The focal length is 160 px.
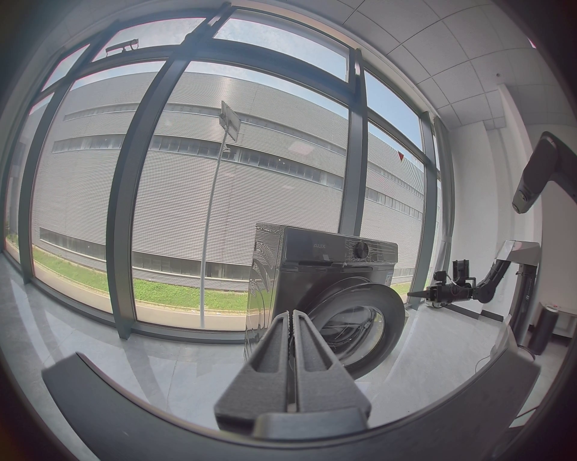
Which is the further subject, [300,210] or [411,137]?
[411,137]

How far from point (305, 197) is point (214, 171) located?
0.628 meters

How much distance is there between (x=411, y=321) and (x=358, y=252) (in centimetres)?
174.7

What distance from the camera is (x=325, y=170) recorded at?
114.4cm

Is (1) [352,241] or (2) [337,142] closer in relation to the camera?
(1) [352,241]

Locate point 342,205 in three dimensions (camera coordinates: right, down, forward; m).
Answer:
(0.436, -0.194, 1.199)

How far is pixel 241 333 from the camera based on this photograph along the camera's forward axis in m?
0.973

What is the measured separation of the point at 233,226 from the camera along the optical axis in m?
0.929

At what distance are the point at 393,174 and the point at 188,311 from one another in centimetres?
217.7

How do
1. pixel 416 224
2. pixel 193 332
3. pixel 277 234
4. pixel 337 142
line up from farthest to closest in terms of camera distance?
1. pixel 416 224
2. pixel 337 142
3. pixel 193 332
4. pixel 277 234

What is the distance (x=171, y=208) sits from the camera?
801 mm

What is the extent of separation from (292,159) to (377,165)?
877 millimetres

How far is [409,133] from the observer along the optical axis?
58.41 inches

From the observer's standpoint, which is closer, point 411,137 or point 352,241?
point 352,241

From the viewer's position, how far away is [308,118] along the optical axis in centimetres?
107.3

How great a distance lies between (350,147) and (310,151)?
38.5 cm

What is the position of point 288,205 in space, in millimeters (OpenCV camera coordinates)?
(1, -164, 1042)

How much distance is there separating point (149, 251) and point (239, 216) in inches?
24.43

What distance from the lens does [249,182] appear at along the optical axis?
944 millimetres

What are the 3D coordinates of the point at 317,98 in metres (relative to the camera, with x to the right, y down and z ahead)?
(0.257, -1.150, 1.095)

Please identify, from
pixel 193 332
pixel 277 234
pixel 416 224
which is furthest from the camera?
pixel 416 224

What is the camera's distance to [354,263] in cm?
52.6

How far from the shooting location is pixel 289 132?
102.4 centimetres
